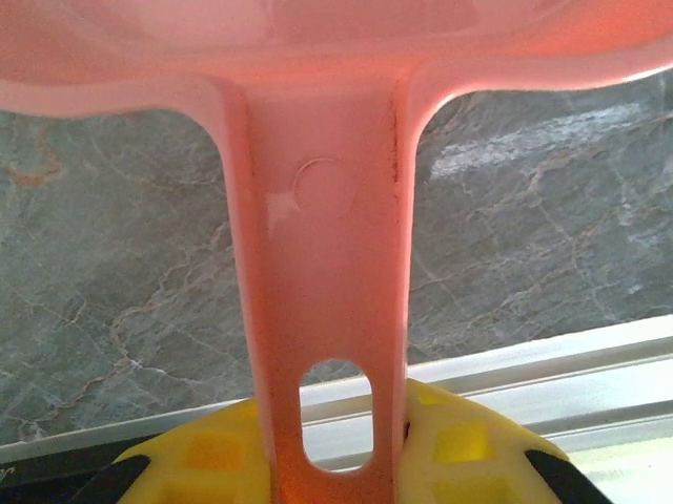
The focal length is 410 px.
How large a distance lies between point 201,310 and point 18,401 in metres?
0.079

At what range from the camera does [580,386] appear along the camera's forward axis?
0.446 feet

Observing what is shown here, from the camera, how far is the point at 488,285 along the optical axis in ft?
0.378

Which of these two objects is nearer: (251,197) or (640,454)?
(251,197)

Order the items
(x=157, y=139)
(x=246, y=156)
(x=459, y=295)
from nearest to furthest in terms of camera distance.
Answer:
(x=246, y=156) < (x=157, y=139) < (x=459, y=295)

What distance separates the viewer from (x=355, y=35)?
81 millimetres

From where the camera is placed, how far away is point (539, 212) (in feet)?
0.341

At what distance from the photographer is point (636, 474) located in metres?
0.159

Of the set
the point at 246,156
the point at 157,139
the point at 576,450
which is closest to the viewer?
the point at 246,156

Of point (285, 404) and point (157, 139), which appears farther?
point (157, 139)

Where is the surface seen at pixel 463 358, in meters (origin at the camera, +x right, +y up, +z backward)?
(0.041, -0.033, -0.129)

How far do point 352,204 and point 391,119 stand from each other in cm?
1.4

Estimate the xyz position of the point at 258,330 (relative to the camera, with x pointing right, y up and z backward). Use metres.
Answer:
(-0.012, -0.013, -0.069)

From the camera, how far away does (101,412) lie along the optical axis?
0.466 feet

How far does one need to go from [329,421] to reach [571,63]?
12.7 cm

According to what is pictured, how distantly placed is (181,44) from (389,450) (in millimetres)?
89

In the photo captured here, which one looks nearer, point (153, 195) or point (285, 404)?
point (285, 404)

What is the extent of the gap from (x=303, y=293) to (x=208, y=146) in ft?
0.155

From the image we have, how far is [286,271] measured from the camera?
0.228 feet

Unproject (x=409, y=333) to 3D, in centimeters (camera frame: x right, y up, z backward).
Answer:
(2.3, -2.4, -12.4)

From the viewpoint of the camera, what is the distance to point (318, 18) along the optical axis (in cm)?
8.0

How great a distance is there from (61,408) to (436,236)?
0.138 m

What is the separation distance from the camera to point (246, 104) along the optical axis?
2.37 inches
